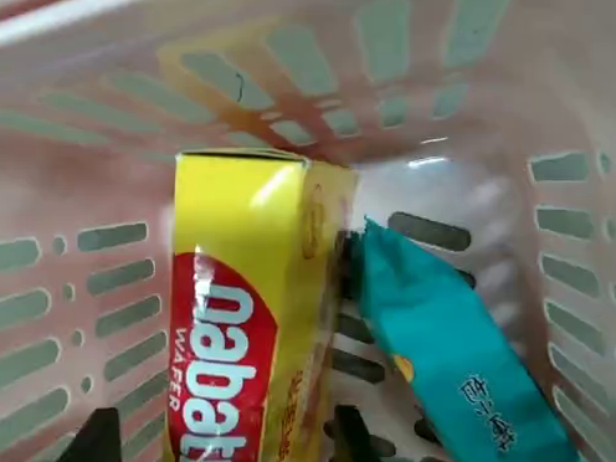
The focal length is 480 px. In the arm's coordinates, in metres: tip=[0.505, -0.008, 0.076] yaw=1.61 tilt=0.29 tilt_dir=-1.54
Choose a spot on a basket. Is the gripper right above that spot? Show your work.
Basket: at (476, 77)
Going straight down, the gripper lands at: (229, 418)
Error right in the image: about 0.070 m
Error up in the image: about 0.102 m
Image right, in the arm's axes = (cos(yaw), sin(yaw)) = (cos(1.61), sin(1.61)) = (-0.039, 0.999)
Image up, in the arm's axes = (-sin(yaw), cos(yaw)) = (-0.999, -0.039)
Move = error right * image right + error up * image up = 0.070 * (-0.039, 0.999) + 0.102 * (-0.999, -0.039) = (-0.105, 0.066) m
New position = tip + move = (0.505, -0.008) + (-0.105, 0.066) = (0.400, 0.058) m
Length of the move = sqrt((-0.105)^2 + 0.066^2) = 0.124 m
Lined up (within 0.02 m)? 0.124 >= 0.02, so no
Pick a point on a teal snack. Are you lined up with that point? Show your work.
Teal snack: at (493, 419)
Going straight down, the gripper lands at: (229, 418)
Error right in the image: about 0.083 m
Error up in the image: about -0.003 m
Image right, in the arm's axes = (cos(yaw), sin(yaw)) = (cos(1.61), sin(1.61)) = (-0.039, 0.999)
Image up, in the arm's axes = (-sin(yaw), cos(yaw)) = (-0.999, -0.039)
Move = error right * image right + error up * image up = 0.083 * (-0.039, 0.999) + (-0.003) * (-0.999, -0.039) = (0.000, 0.083) m
New position = tip + move = (0.505, -0.008) + (0.000, 0.083) = (0.505, 0.075) m
Length of the move = sqrt(0.000^2 + 0.083^2) = 0.083 m
Lined up (within 0.02 m)? 0.083 >= 0.02, so no
